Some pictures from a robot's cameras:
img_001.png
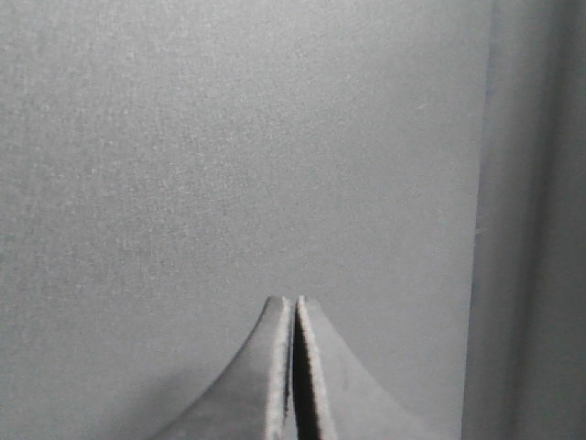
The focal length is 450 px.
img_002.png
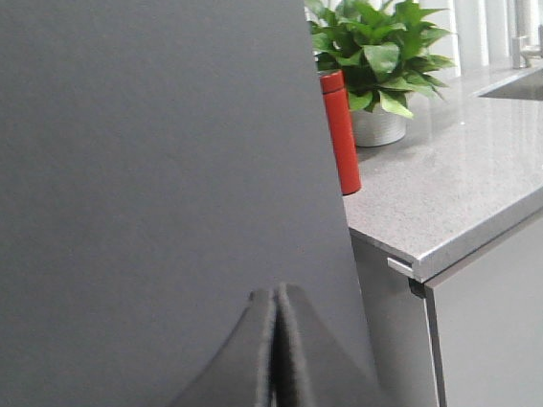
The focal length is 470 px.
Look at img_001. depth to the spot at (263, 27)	20.1 cm
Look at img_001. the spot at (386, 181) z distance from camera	28.5 cm
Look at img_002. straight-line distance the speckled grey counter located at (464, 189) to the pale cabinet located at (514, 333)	28.1 cm
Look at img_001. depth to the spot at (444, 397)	42.3 cm
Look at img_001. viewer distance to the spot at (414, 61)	29.1 cm
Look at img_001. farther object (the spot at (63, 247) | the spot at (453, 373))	the spot at (453, 373)
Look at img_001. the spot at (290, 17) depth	21.2 cm
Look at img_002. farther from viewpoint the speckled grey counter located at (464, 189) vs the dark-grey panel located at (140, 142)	the speckled grey counter
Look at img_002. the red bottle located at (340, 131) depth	90.3 cm
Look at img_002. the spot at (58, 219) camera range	39.6 cm
